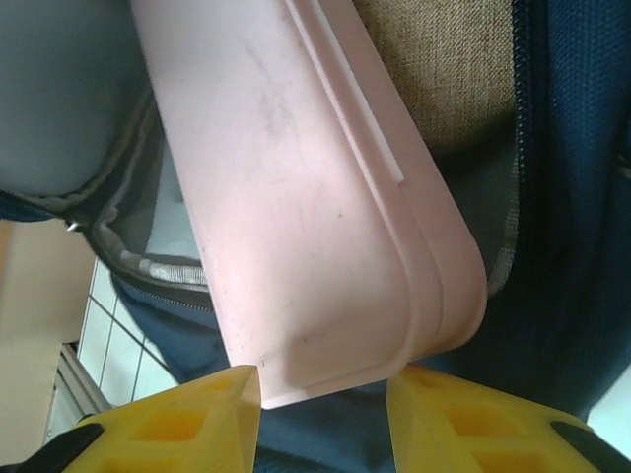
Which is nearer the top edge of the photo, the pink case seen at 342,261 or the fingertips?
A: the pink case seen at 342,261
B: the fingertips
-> A
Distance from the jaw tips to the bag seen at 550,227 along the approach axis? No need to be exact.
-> 0.01 metres
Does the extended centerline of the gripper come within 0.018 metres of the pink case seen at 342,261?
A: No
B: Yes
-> A
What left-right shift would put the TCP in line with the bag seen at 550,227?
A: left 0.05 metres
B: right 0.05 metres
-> B
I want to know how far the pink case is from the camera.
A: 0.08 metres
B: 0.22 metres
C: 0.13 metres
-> A
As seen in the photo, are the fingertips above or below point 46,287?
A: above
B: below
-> B
